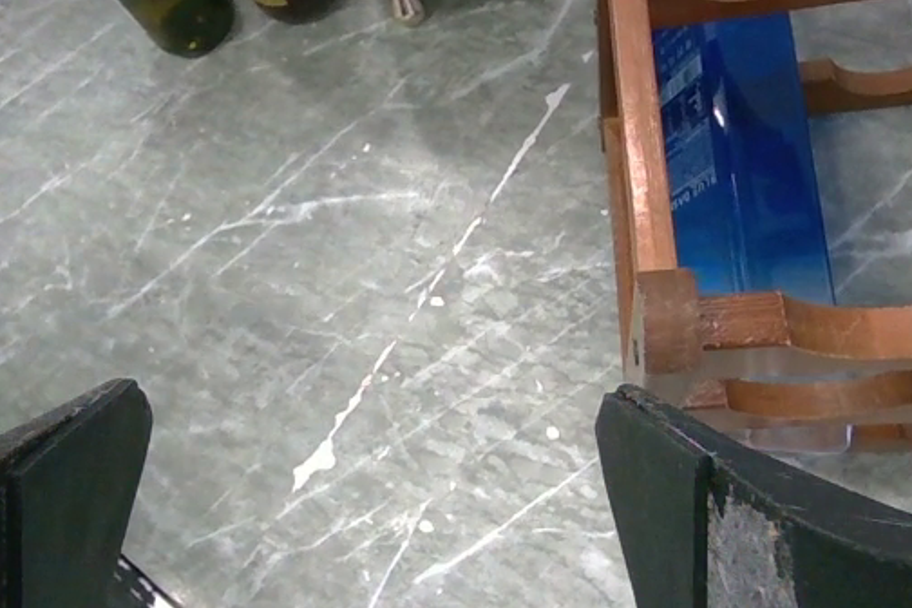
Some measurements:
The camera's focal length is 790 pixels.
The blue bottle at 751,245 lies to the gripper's right.
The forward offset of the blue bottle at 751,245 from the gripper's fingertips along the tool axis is 192 mm.
